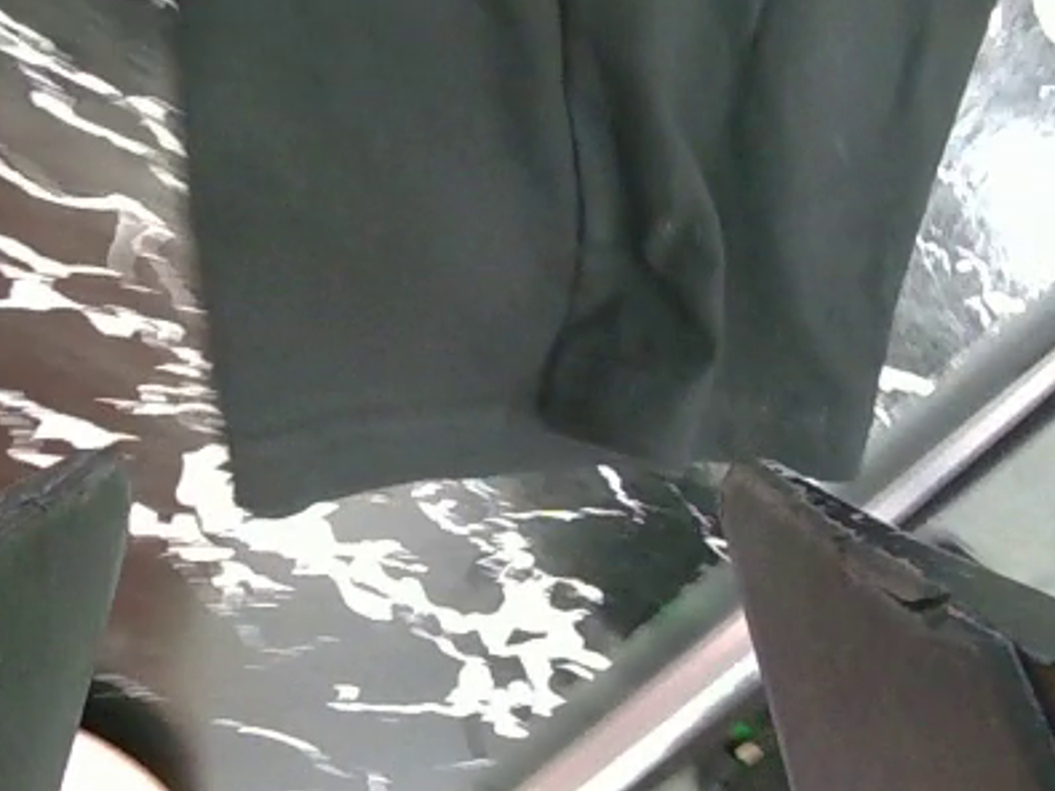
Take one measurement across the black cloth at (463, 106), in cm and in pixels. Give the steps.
Physical span ≈ 19.3 cm
Edges: (185, 106), (954, 106)
Span in the image = 954 − 185 = 769 px
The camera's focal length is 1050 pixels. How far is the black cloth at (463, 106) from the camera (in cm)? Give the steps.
Distance = focal length × physical span / span in the image = 1050 × 19.3 / 769 = 26.4 cm
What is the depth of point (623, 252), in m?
0.276
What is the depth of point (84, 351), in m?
0.275
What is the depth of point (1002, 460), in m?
0.328
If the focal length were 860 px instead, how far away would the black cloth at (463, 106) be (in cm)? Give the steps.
Distance = focal length × physical span / span in the image = 860 × 19.3 / 769 = 21.6 cm
